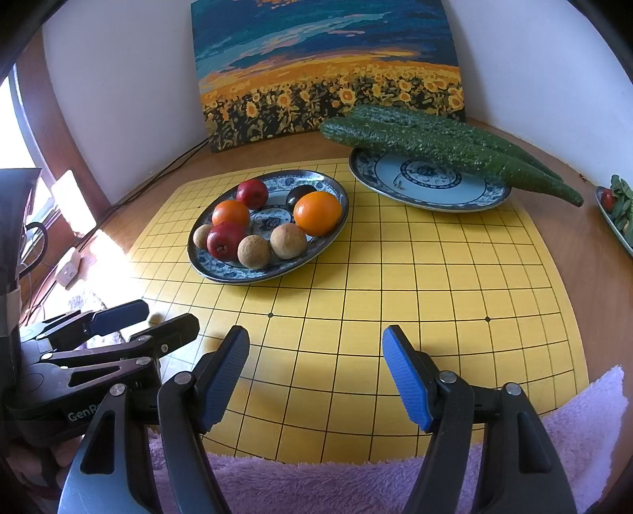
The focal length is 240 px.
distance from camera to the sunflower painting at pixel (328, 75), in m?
approx. 0.322 m

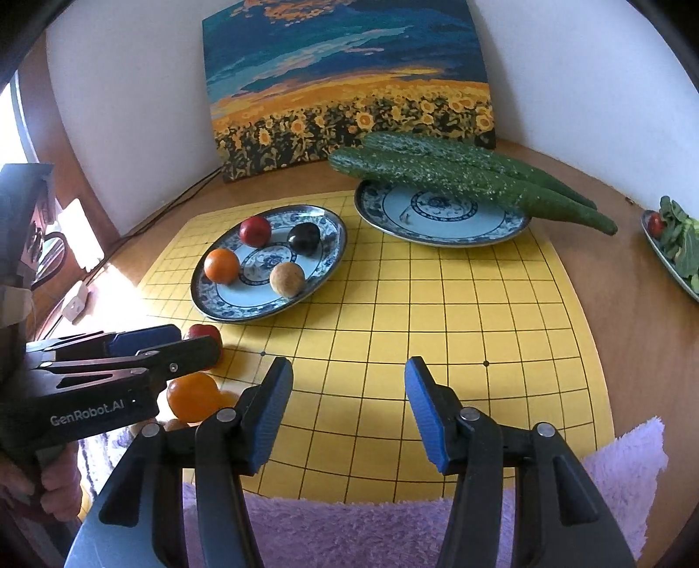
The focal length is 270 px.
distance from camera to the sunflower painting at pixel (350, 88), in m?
approx. 0.338 m

